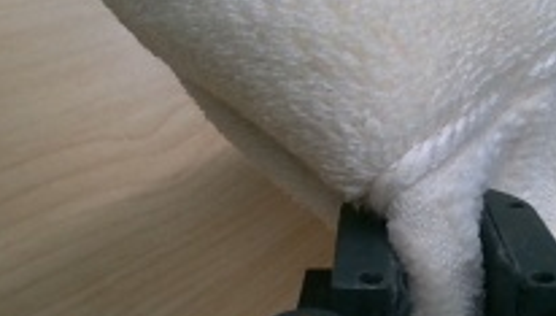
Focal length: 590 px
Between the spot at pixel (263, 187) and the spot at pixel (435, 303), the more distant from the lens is the spot at pixel (263, 187).
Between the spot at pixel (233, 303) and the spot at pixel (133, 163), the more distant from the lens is the spot at pixel (133, 163).
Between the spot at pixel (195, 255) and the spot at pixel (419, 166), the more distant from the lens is the spot at pixel (195, 255).
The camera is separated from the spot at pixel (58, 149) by 24.4 cm.
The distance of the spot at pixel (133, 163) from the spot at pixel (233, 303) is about 7.3 cm.
